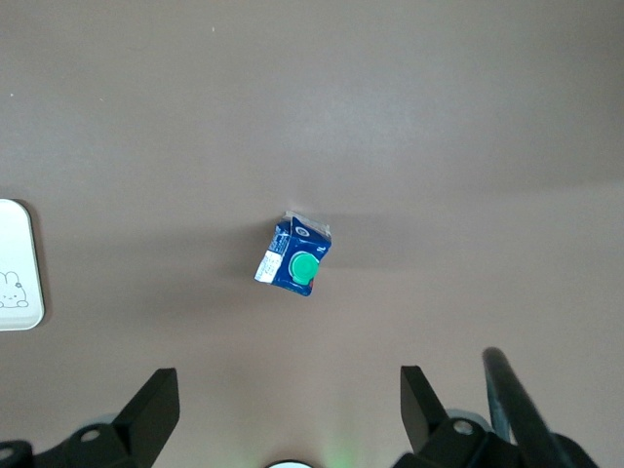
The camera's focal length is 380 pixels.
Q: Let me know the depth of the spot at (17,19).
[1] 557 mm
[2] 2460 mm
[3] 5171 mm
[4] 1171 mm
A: 1
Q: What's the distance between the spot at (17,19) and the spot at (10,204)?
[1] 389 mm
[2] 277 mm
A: 2
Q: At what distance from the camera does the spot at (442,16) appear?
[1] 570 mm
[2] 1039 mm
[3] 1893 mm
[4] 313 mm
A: 1
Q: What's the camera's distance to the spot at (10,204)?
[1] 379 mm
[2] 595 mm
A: 2
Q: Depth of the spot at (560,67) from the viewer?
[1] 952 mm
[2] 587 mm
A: 2
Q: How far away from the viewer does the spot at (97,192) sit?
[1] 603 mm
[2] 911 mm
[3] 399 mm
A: 1
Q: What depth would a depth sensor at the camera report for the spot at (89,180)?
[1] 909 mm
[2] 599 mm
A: 2
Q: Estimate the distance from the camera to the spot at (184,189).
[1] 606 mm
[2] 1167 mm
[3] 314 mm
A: 1
